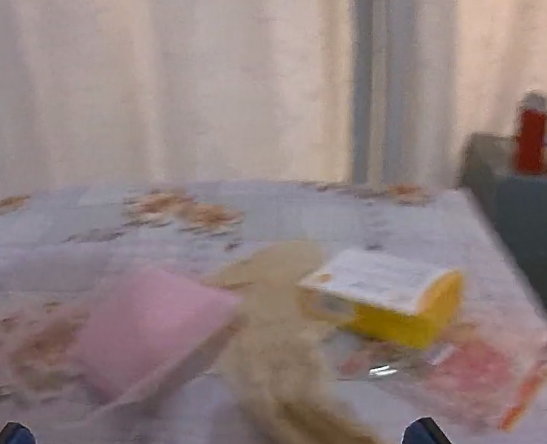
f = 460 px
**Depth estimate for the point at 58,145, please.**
Looks like 1109 mm.

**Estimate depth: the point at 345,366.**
Somewhere near 308 mm.

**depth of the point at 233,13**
1003 mm.

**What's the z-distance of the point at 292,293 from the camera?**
385 mm or so.

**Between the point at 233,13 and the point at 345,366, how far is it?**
Around 928 mm, point to point.

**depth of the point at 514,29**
1011 mm or so.

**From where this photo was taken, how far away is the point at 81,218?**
Around 533 mm.

